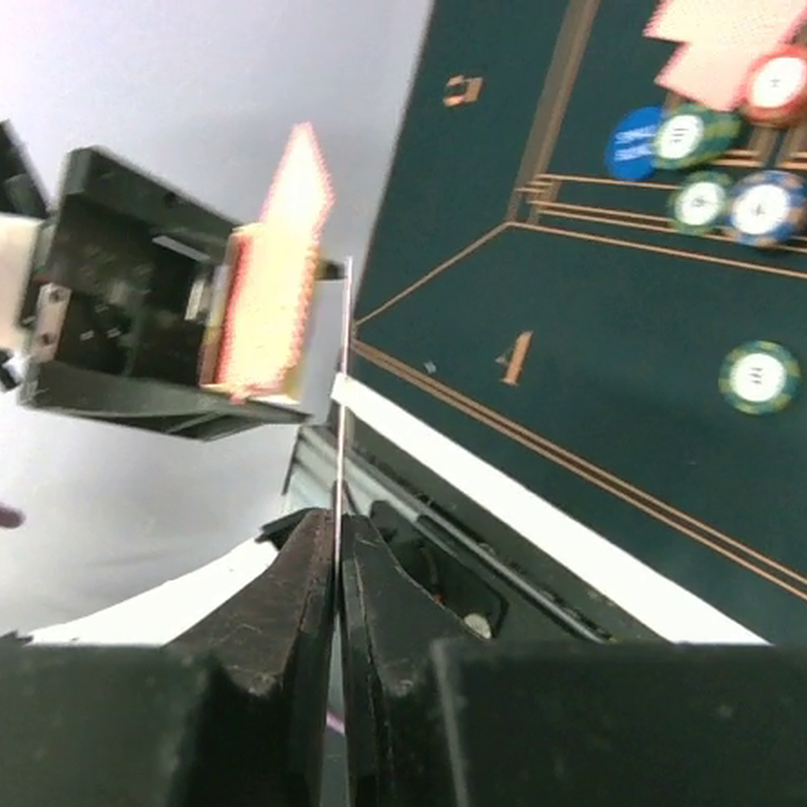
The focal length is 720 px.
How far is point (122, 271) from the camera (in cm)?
33.4
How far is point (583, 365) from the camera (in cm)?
51.0
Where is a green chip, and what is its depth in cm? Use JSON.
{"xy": [760, 376], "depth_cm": 39.3}
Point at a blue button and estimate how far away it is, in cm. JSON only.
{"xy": [631, 140], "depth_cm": 48.2}
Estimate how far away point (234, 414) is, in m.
0.345
